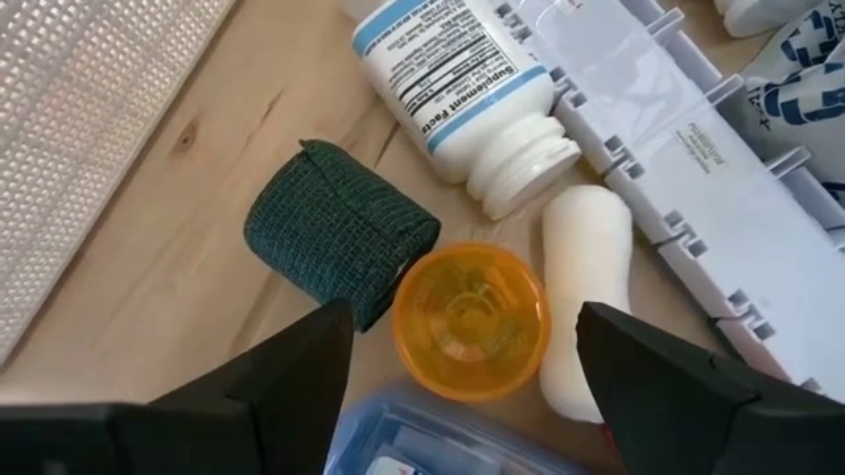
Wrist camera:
1. Taking image rows numbered from the bottom, is the row of the white pill bottle at pixel x=456, y=79 minus the row of the white tube at pixel x=585, y=251 negative or positive? Answer in JSON.
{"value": "positive"}
2. Which side of the dark green bandage roll at pixel x=341, y=230 would I tap, right or left as seen in the image, to move it closer to the white tube at pixel x=585, y=251? Answer in JSON.
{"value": "left"}
3. If I tell someone standing where the camera is to look left of the dark green bandage roll at pixel x=341, y=230 to find the white tube at pixel x=585, y=251, is that correct advice? Answer in JSON.
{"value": "no"}
4. A curtain is lowered over the photo from its top edge. Which of the dark green bandage roll at pixel x=341, y=230 or the white pill bottle at pixel x=456, y=79 gets covered first? Answer in JSON.
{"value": "the white pill bottle"}
